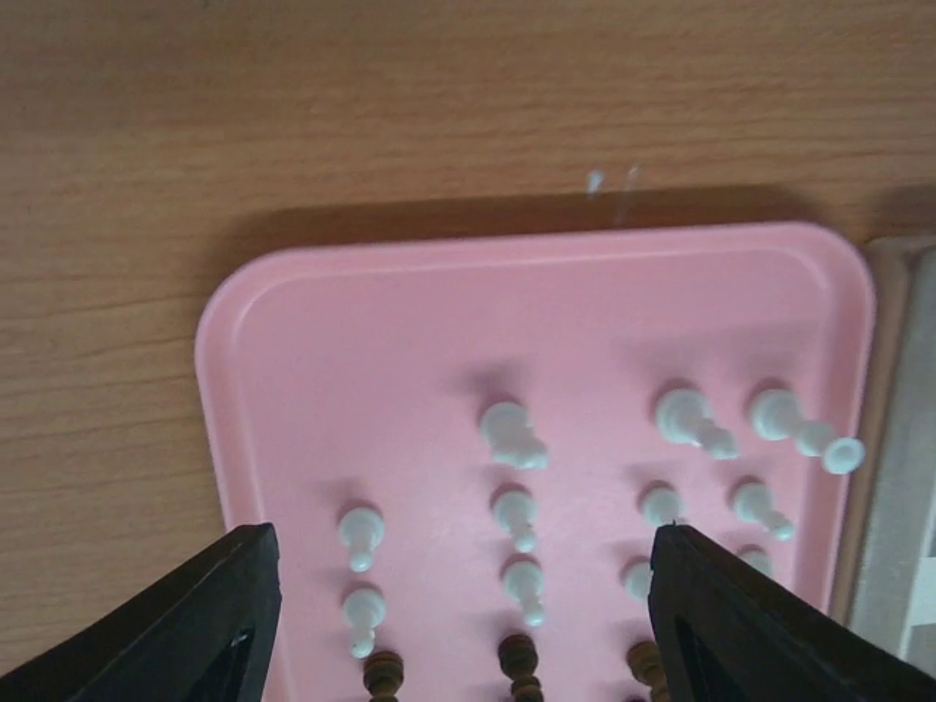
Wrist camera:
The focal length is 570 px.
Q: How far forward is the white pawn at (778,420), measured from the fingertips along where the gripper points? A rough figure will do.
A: Approximately 10 centimeters
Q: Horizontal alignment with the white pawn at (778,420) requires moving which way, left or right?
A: Right
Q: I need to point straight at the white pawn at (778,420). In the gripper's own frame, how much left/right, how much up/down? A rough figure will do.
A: Right: 11 centimeters; down: 3 centimeters
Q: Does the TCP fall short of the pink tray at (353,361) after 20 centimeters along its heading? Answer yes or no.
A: No
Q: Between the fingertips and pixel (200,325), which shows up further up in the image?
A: Pixel (200,325)
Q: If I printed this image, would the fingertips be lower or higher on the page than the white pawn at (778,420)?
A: Lower
